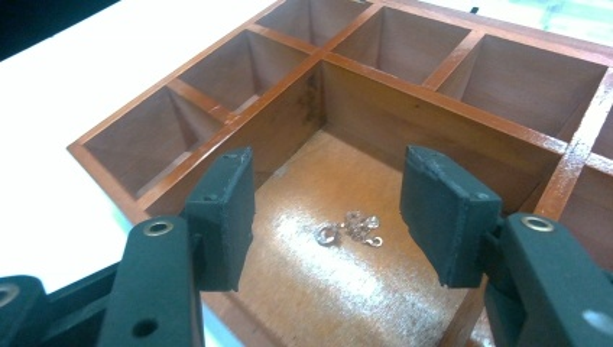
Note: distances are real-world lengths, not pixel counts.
Euclidean distance the point at 119,177 to the point at 62,295 - 13.9 cm.
sensor-to-point at 486,133 distance - 13.6 cm.
the point at 314,159 camera distance - 19.6 cm.
the point at 119,177 z-depth - 18.2 cm.
est. distance the point at 88,190 to the point at 107,122 - 7.0 cm.
the point at 62,295 or the point at 188,57 farther away - The point at 188,57.
farther of the point at 107,122 and the point at 88,190 - The point at 88,190.
